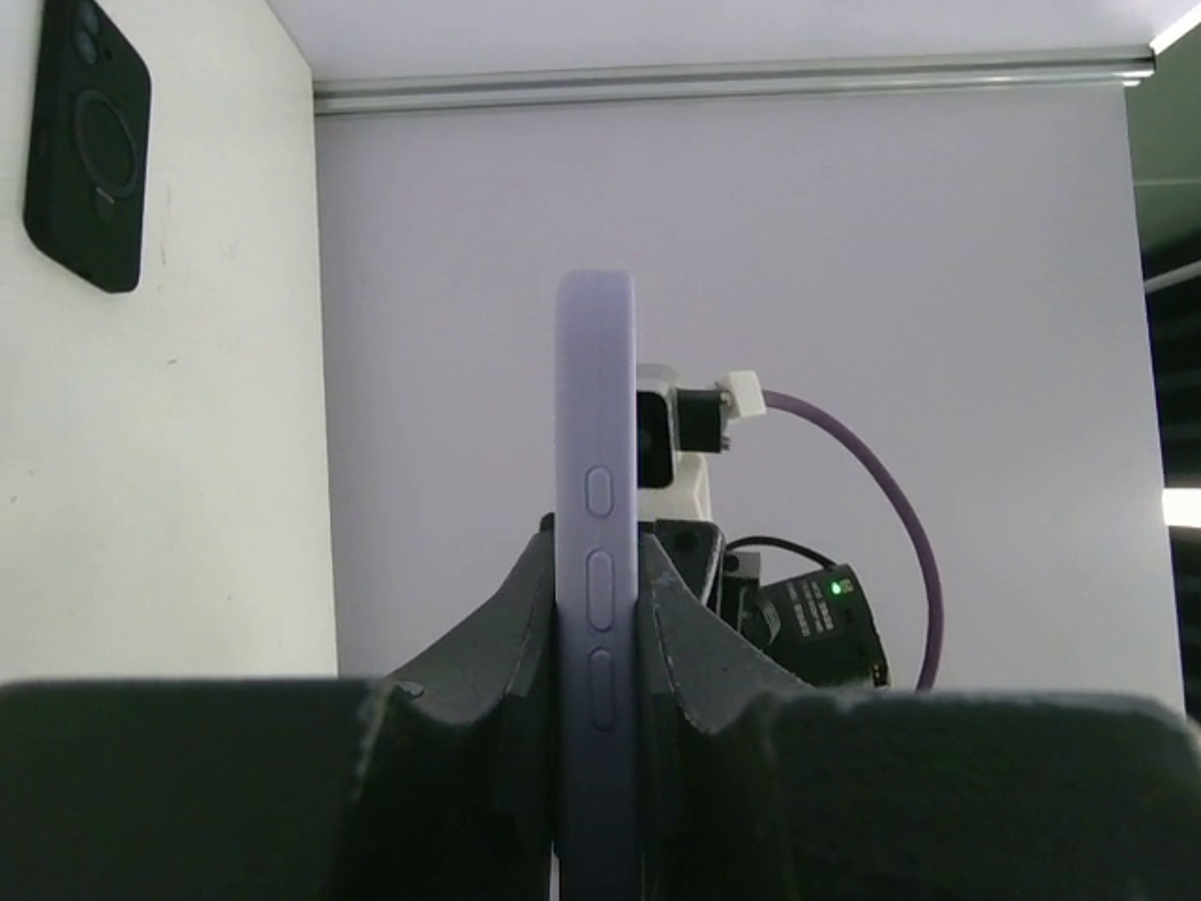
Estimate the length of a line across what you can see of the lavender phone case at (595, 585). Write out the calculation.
Actual size ≈ 1.1 cm
Opposite edges: (556, 586), (637, 585)
Size in pixels = √((637 − 556)² + (586 − 585)²) = 81 px
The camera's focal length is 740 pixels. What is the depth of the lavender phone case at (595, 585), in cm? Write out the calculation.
Depth = focal length × actual size ÷ size in pixels = 740 × 1.1 ÷ 81 = 10.0 cm
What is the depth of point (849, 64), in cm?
81.4
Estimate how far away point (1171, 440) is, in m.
3.039
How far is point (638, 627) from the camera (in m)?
0.096
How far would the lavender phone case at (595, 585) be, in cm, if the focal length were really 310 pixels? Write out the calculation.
Depth = focal length × actual size ÷ size in pixels = 310 × 1.1 ÷ 81 = 4.2 cm
